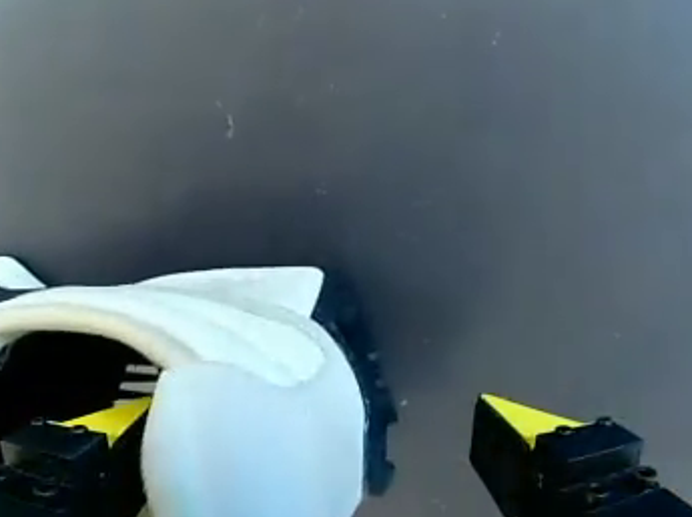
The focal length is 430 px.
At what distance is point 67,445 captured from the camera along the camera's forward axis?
6.2 cm

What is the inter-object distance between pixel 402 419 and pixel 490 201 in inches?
3.78

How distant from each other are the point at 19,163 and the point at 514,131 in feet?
0.80

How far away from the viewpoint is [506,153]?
0.17m

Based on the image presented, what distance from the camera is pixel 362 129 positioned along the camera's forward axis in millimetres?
169

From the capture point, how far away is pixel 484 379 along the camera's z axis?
0.537 ft

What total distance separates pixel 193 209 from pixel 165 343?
0.11 m

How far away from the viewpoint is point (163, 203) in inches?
6.60

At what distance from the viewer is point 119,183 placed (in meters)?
0.17

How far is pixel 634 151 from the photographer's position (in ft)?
0.55

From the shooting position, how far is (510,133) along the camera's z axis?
0.552 feet

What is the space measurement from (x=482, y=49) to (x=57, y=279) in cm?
22.5

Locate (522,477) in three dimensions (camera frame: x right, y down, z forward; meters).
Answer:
(0.039, 0.048, 0.079)

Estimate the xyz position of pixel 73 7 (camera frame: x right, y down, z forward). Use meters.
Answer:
(-0.155, -0.144, 0.174)

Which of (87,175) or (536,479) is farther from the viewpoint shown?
(87,175)

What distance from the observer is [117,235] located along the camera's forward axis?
0.548ft

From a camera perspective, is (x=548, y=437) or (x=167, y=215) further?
(x=167, y=215)

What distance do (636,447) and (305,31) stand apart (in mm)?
193

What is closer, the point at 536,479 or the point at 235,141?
the point at 536,479

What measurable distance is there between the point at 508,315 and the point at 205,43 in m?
0.18

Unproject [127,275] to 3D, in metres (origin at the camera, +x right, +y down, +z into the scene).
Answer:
(-0.094, 0.008, 0.166)
